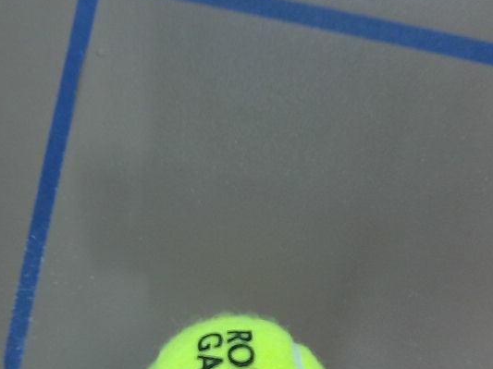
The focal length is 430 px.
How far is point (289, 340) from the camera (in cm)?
12.6
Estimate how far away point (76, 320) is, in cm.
22.2
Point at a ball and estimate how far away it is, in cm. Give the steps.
Pixel: (231, 361)
Endpoints: (154, 361), (318, 361)
Size in pixels = 318 − 154 = 164 px
Actual size ≈ 4.8 cm
Depth = focal length × actual size ÷ size in pixels = 430 × 4.8 ÷ 164 = 12.6 cm
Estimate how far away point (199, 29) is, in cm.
21.0
